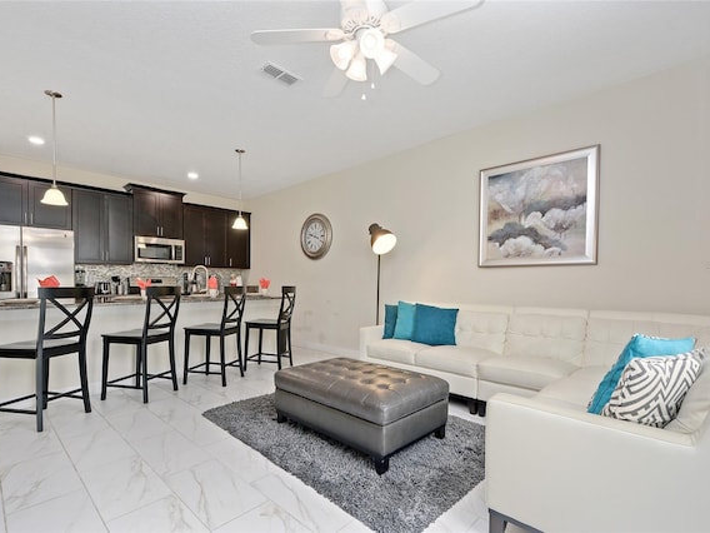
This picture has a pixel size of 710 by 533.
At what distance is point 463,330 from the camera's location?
139 inches

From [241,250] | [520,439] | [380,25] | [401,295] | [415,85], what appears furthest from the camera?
[241,250]

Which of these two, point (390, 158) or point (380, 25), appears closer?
point (380, 25)

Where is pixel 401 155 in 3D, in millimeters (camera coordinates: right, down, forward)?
(596, -1406, 4514)

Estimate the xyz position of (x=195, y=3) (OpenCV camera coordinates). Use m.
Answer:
(-0.92, -1.52, 2.04)

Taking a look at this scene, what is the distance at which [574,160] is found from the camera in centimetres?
316

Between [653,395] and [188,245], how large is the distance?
21.0 ft

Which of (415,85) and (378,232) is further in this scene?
(378,232)

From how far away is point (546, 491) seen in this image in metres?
1.35

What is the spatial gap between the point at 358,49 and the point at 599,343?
8.85 ft

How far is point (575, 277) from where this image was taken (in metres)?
3.17

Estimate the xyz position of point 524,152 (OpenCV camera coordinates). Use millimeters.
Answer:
(1649, -1114, 3474)

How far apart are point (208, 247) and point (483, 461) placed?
5.79 metres

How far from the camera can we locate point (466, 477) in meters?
1.98

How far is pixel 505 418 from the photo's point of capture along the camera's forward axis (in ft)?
4.76

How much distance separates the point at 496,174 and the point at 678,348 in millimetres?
2421

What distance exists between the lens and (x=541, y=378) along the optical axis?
2534 millimetres

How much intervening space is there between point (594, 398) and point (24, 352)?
355 centimetres

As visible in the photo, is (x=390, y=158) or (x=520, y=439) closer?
(x=520, y=439)

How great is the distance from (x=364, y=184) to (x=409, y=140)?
3.24 feet

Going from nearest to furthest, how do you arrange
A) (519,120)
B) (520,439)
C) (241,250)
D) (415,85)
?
(520,439) → (415,85) → (519,120) → (241,250)

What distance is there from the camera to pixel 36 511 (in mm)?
1661

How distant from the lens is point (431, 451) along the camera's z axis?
2271mm
